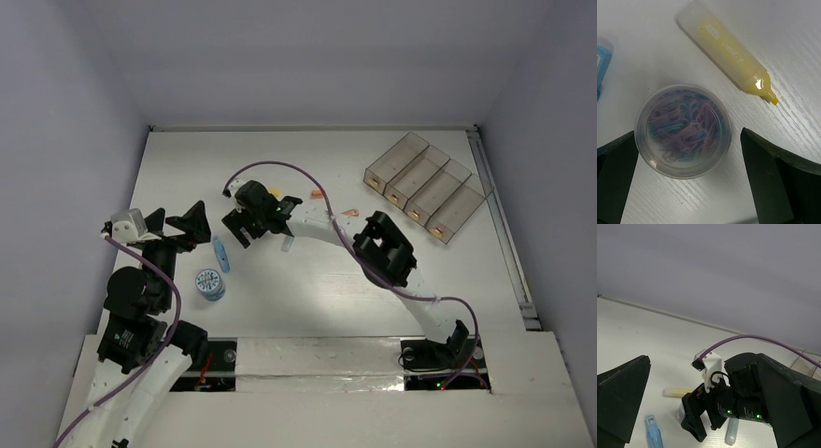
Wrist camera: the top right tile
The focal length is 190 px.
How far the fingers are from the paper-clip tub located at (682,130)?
2 cm in a straight line.

